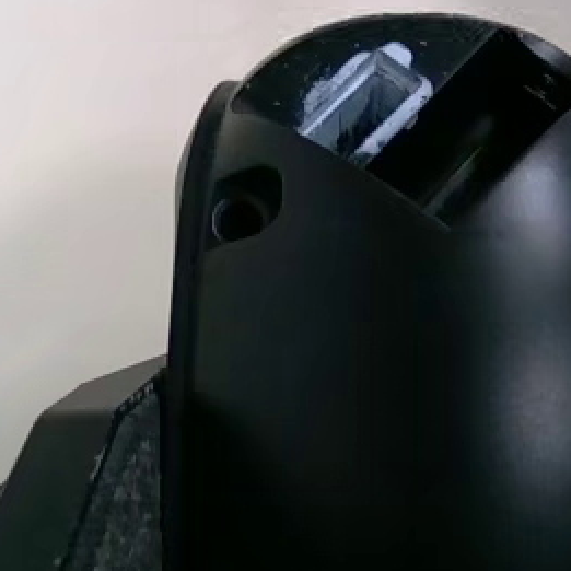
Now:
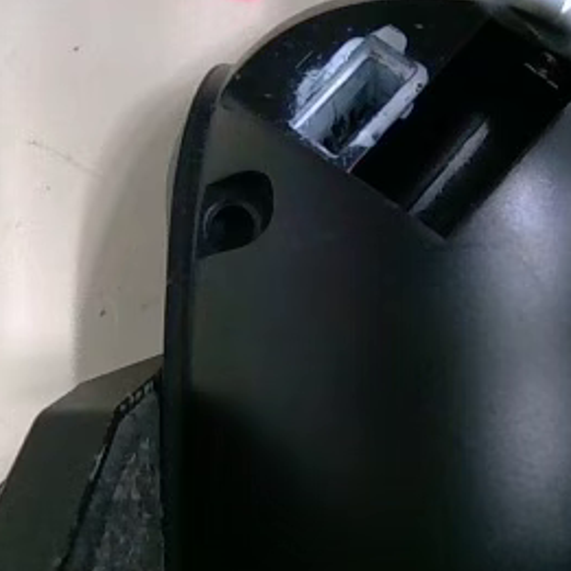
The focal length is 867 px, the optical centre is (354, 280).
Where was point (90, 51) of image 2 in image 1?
hidden
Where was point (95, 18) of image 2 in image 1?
hidden
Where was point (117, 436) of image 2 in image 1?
on the gripper
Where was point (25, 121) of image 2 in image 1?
hidden
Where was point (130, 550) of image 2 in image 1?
on the gripper
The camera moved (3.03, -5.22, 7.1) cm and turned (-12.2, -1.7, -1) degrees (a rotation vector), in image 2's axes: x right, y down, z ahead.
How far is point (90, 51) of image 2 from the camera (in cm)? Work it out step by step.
Match in image 1: hidden, so can't triangulate
Depth ≈ 12.0 cm
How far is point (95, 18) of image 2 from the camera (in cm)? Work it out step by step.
Match in image 1: hidden, so can't triangulate
Depth ≈ 12.2 cm
